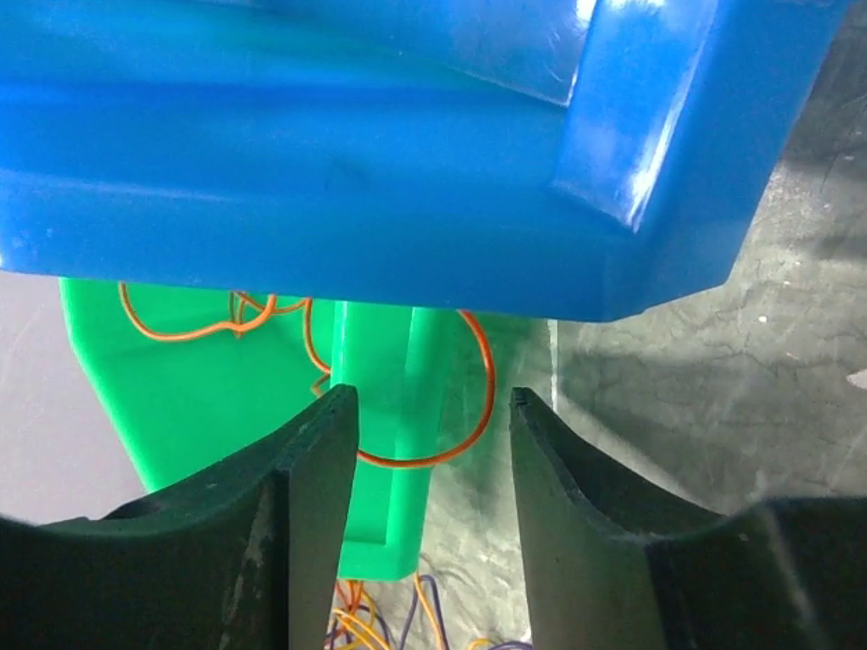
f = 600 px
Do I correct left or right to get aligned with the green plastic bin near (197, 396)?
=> Left
